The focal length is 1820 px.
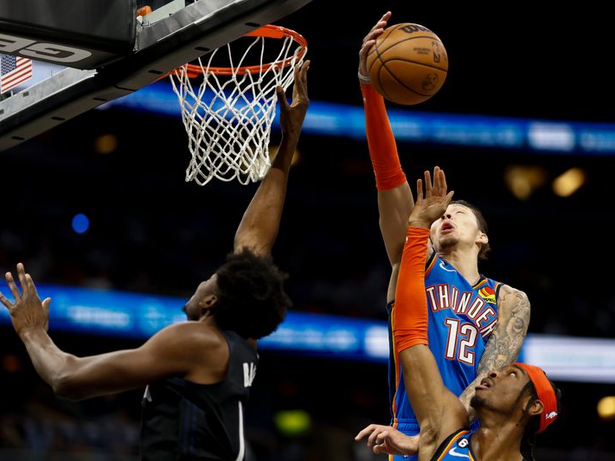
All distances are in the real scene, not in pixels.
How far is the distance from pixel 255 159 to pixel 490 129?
2159 cm

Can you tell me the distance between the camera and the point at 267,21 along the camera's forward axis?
20.2 feet

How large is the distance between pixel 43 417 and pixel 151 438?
15.6 m

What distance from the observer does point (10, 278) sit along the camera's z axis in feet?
19.7

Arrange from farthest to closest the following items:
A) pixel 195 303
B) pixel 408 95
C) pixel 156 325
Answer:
pixel 156 325 > pixel 408 95 > pixel 195 303

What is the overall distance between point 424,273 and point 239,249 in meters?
1.02

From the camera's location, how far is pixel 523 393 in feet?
22.4

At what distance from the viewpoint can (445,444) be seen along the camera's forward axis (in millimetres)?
6634

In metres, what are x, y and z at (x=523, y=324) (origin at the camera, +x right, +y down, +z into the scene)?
(0.91, 0.40, 7.65)

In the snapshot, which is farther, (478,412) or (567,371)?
(567,371)

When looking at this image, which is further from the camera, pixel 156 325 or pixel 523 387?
pixel 156 325

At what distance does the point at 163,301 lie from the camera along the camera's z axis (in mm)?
23627

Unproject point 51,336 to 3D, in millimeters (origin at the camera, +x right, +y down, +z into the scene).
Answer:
(-3450, 1422, 24502)

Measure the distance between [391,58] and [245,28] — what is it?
3.21 feet

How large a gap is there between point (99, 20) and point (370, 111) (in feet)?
4.55

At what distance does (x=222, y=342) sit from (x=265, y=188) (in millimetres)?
1641

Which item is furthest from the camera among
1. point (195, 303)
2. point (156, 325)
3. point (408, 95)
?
point (156, 325)

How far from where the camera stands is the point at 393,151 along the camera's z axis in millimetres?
7766

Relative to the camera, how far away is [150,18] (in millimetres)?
6898

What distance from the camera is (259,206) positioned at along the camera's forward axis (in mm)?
7000

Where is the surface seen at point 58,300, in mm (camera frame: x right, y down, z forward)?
(-3055, 859, 22297)

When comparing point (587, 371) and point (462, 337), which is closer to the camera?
point (462, 337)

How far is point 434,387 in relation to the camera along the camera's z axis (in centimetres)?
677
